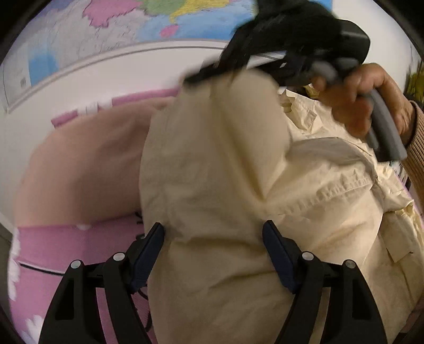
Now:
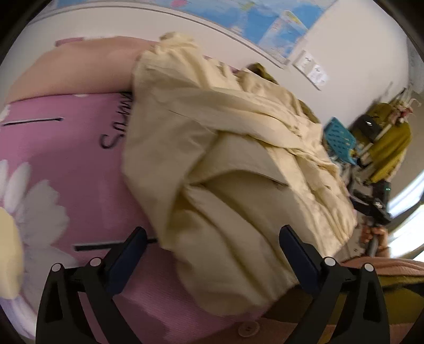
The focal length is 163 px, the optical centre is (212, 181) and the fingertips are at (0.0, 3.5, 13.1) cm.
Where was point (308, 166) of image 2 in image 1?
[393, 230]
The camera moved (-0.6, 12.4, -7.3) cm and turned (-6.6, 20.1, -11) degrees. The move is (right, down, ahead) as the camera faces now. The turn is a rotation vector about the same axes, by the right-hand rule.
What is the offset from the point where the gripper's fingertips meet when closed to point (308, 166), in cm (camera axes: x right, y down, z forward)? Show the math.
Match in image 1: (393, 230)
Lens distortion: too large to triangulate
Depth by eye ≈ 28.6 cm
Right of the camera ≈ 19.2 cm
Down from the camera ≈ -2.9 cm
Offset = (right, down, depth) - fingertips = (19.2, -2.9, 28.6) - (0.0, 3.5, 13.1) = (19.2, -6.4, 15.5) cm
If I closed now, would that point be between the fingertips? no
